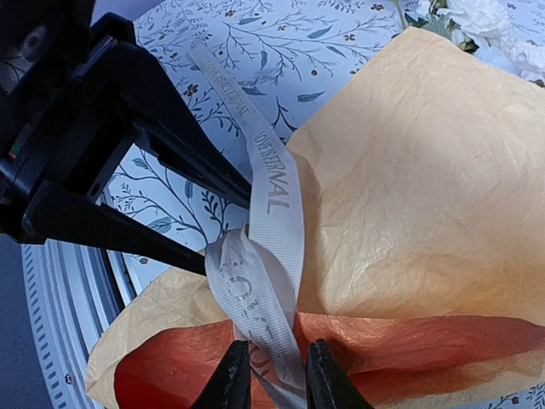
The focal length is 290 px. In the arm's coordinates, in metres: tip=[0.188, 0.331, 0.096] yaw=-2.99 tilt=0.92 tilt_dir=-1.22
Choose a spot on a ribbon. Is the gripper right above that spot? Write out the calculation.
Ribbon: pixel (266, 290)
Going straight down, the gripper lands at: (277, 350)
Error right in the image ≈ -0.002 m
Error up in the image ≈ 0.023 m
Image right, in the arm's axes = (cos(yaw), sin(yaw)) = (cos(-2.99), sin(-2.99)) = (-0.989, -0.151)
Image up, in the arm's axes = (-sin(yaw), cos(yaw)) = (0.151, -0.989)
Move = error right * image right + error up * image up = -0.002 * (-0.989, -0.151) + 0.023 * (0.151, -0.989) = (0.005, -0.022) m
Target = tip + move = (0.188, 0.331) + (0.005, -0.022) = (0.193, 0.309) m
Distance to move = sqrt(0.005^2 + (-0.022)^2) = 0.023 m
Lined up (within 0.02 m)? 0.023 >= 0.02, so no
